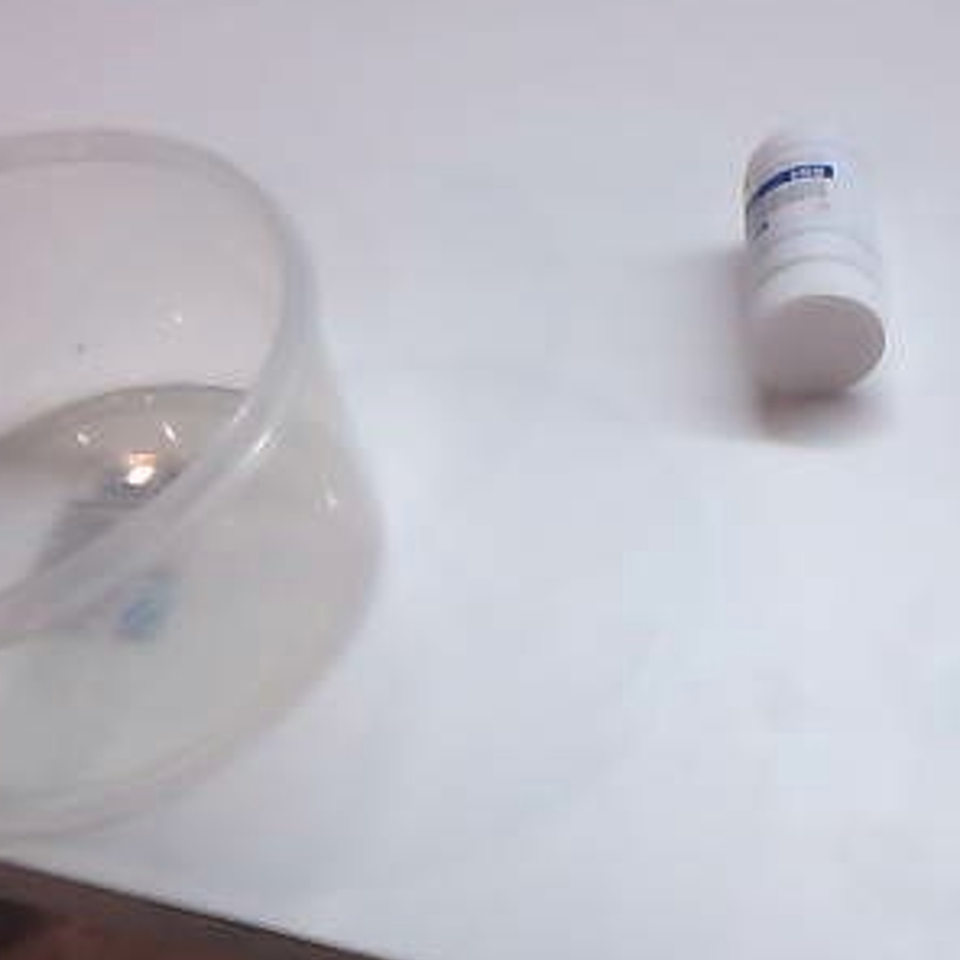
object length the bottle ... 6.5 centimeters
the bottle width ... 3.1 centimeters
